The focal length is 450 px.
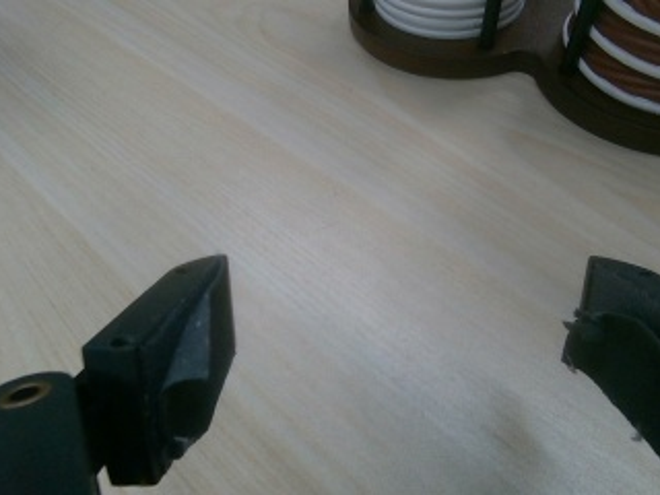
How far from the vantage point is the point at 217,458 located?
5.02 inches

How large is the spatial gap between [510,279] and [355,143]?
0.087 m

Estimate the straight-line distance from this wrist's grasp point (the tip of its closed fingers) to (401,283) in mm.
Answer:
41

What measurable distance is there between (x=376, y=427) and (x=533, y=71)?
172 mm

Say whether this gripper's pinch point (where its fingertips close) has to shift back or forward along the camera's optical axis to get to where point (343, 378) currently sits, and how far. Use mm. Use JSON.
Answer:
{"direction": "forward", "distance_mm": 24}

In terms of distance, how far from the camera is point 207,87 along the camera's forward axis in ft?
0.735

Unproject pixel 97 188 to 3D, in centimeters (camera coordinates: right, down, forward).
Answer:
(-9.6, -2.4, 19.3)

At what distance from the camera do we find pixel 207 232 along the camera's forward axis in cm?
17.3

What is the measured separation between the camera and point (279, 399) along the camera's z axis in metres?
0.135

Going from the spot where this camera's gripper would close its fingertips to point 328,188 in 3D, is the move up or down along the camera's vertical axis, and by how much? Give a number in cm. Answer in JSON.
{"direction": "up", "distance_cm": 3.0}

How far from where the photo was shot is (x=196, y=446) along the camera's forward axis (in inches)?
5.12

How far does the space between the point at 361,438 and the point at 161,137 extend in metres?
0.156

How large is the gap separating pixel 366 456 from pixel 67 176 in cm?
16.8

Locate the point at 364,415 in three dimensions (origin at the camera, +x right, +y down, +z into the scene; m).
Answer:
(0.010, 0.048, 0.129)

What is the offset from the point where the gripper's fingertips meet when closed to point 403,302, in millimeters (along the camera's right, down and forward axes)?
(7, 12, 36)

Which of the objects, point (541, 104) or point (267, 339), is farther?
point (541, 104)

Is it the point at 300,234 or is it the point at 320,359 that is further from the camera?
the point at 300,234

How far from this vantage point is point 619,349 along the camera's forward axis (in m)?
0.077

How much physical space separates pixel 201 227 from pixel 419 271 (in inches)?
3.32

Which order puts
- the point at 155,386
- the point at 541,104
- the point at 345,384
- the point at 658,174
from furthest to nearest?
the point at 541,104
the point at 658,174
the point at 345,384
the point at 155,386

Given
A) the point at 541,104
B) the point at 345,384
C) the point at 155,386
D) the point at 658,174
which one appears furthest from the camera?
the point at 541,104

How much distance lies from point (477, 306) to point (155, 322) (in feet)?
0.345

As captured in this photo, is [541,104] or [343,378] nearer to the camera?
[343,378]

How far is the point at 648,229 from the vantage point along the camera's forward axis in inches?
5.93

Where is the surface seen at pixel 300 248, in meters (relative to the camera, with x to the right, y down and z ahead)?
(-0.010, 0.000, 0.164)

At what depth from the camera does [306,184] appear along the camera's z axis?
18.1 cm

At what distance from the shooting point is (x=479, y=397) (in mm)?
127
